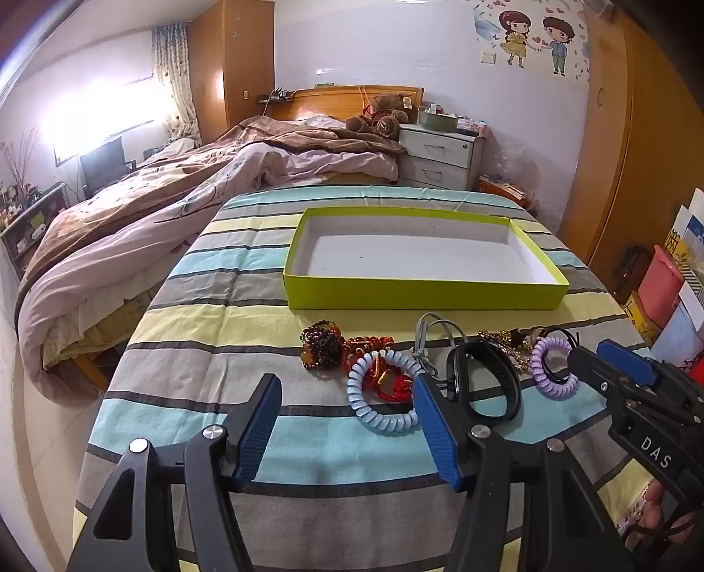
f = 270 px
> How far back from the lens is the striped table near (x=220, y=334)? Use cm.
I'd say 20.2 cm.
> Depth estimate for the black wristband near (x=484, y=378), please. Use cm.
About 17.5 cm.
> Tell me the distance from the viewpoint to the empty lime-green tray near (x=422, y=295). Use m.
0.216 m, roughly.
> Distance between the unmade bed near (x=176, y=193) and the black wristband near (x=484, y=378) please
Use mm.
Just about 945 mm.
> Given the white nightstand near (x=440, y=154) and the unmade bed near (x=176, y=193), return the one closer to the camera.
The unmade bed is closer to the camera.
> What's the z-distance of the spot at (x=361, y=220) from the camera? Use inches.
About 12.8 in.
